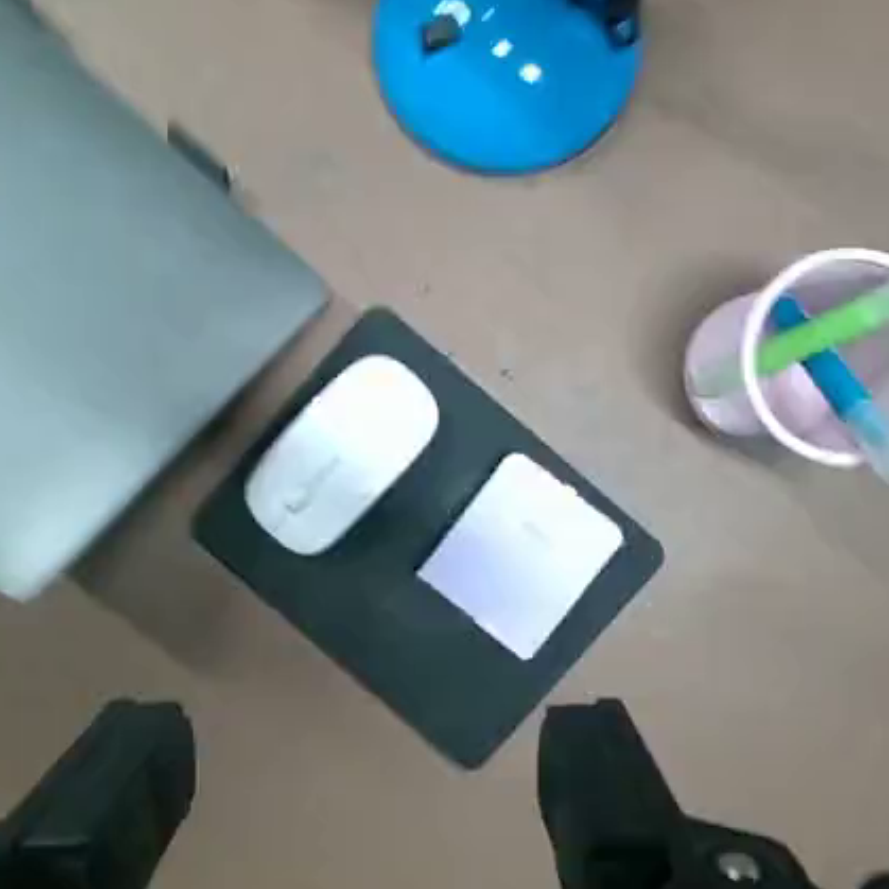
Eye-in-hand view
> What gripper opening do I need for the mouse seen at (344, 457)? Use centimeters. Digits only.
5.5
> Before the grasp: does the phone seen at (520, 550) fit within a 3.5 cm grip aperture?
No
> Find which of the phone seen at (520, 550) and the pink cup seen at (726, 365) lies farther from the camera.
phone
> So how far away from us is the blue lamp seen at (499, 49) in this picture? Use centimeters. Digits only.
39.7
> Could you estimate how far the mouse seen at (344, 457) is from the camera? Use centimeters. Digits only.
39.4
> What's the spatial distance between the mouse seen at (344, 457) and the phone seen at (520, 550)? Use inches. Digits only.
3.9
